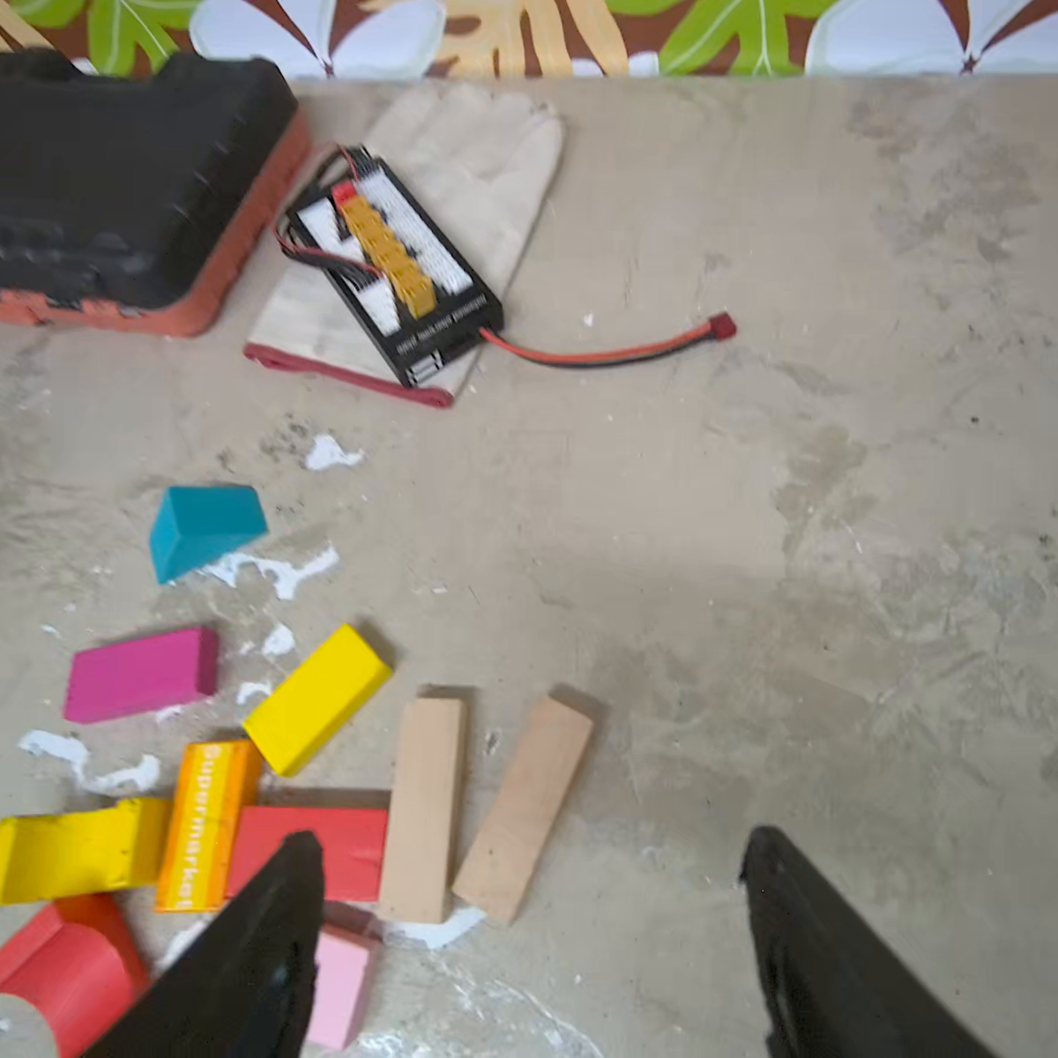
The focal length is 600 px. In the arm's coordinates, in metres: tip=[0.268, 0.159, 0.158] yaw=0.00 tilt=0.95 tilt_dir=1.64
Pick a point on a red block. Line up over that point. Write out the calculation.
Red block: pixel (69, 964)
Where the gripper would land: (565, 862)
Error right in the picture ≈ -0.183 m
Error up in the picture ≈ -0.030 m
Picture right, in the arm's axes = (cos(yaw), sin(yaw)) = (cos(0.00), sin(0.00)) = (1.000, 0.000)
Picture up, in the arm's axes = (-sin(yaw), cos(yaw)) = (0.000, 1.000)
Move = error right * picture right + error up * picture up = -0.183 * (1.000, 0.000) + (-0.030) * (0.000, 1.000) = (-0.183, -0.030) m
New position = tip + move = (0.268, 0.159) + (-0.183, -0.030) = (0.085, 0.129) m
Distance to move = sqrt((-0.183)^2 + (-0.030)^2) = 0.185 m
Lined up to begin with (within 0.02 m)? 0.185 >= 0.02, so no
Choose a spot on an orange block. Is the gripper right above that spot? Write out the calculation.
Orange block: pixel (222, 765)
Where the gripper would land: (565, 862)
Error right in the picture ≈ -0.140 m
Error up in the picture ≈ 0.034 m
Picture right, in the arm's axes = (cos(yaw), sin(yaw)) = (cos(0.00), sin(0.00)) = (1.000, 0.000)
Picture up, in the arm's axes = (-sin(yaw), cos(yaw)) = (0.000, 1.000)
Move = error right * picture right + error up * picture up = -0.140 * (1.000, 0.000) + 0.034 * (0.000, 1.000) = (-0.140, 0.034) m
New position = tip + move = (0.268, 0.159) + (-0.140, 0.034) = (0.128, 0.193) m
Distance to move = sqrt((-0.140)^2 + 0.034^2) = 0.144 m
Lined up (within 0.02 m)? 0.144 >= 0.02, so no
